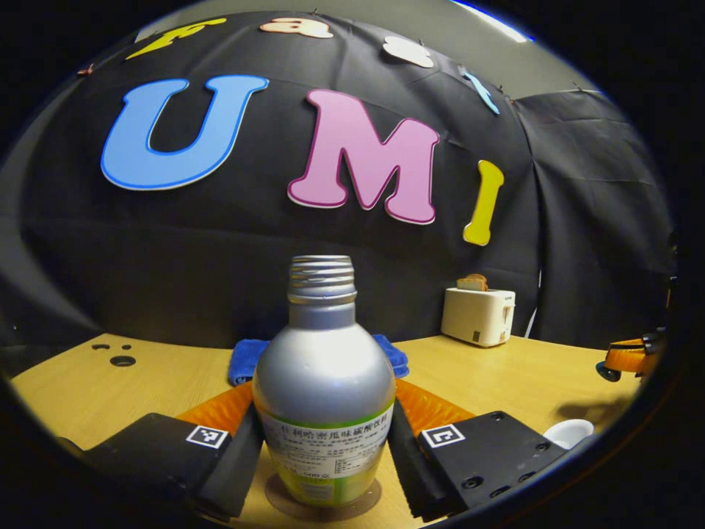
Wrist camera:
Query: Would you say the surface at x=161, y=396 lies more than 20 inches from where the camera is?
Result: No
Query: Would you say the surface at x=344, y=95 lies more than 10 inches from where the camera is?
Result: Yes
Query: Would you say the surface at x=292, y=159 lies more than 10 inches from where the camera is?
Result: Yes
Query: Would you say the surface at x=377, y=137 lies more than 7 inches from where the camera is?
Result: Yes
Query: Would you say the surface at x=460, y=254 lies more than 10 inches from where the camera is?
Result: Yes
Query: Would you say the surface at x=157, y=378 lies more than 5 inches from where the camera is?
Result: Yes
